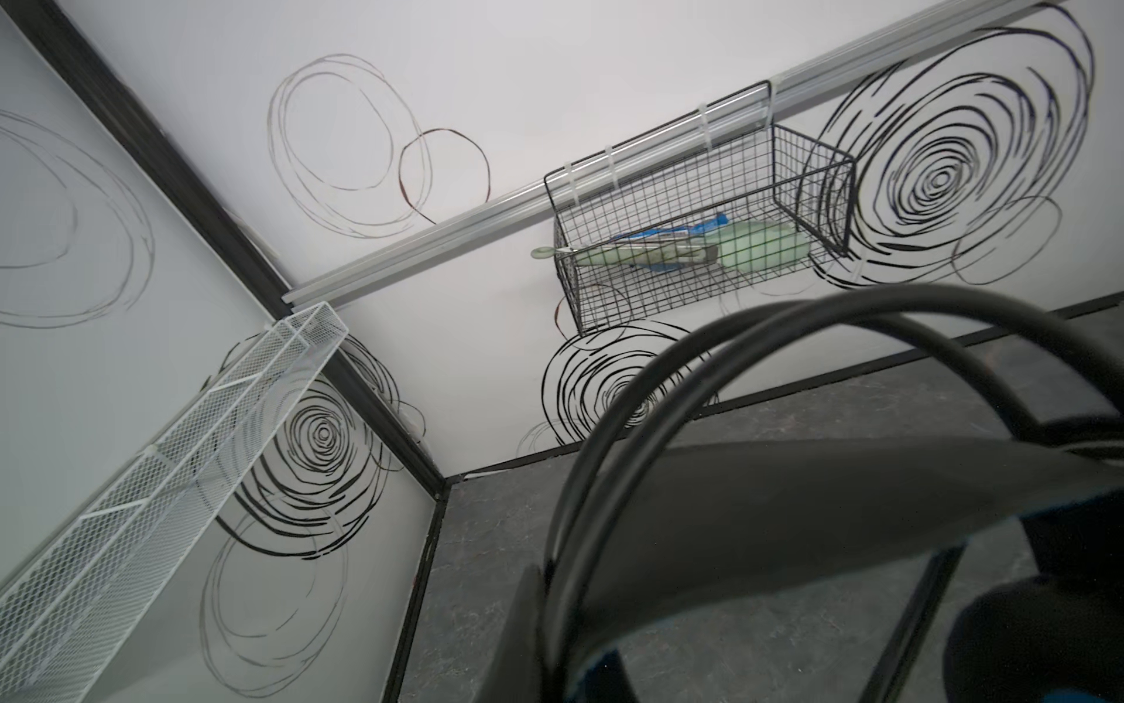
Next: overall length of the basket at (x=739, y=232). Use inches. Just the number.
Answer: 15.0
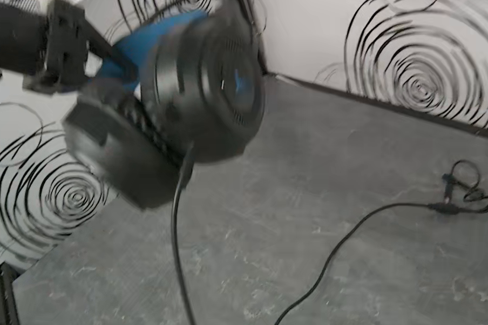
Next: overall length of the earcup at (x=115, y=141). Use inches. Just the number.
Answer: 3.3
